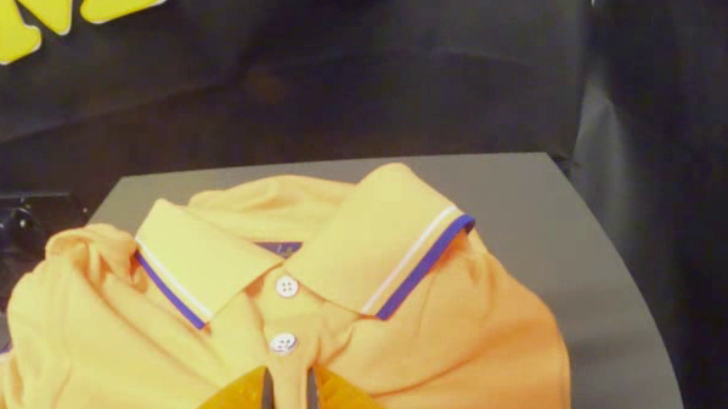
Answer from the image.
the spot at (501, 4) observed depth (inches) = 19
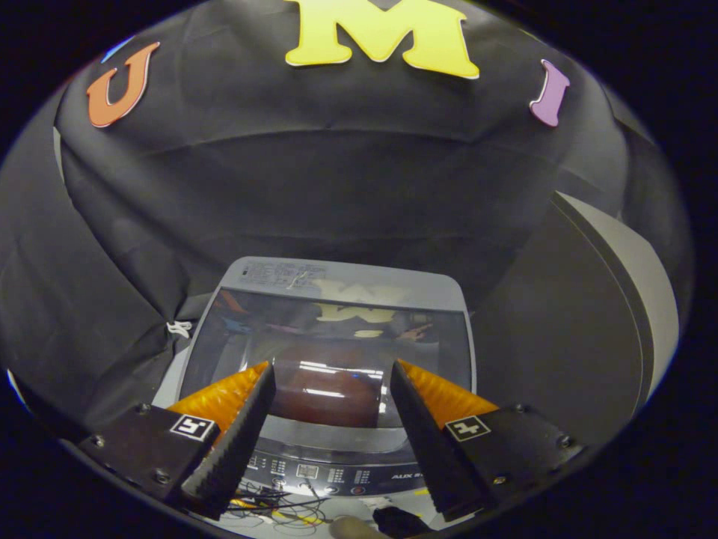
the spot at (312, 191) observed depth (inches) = 20
